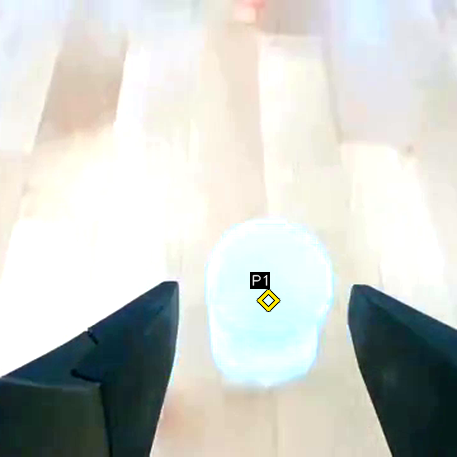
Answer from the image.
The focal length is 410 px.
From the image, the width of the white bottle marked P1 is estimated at 3.7 centimetres.
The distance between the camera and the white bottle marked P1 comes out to 12.1 centimetres.
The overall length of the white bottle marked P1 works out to 5.7 centimetres.
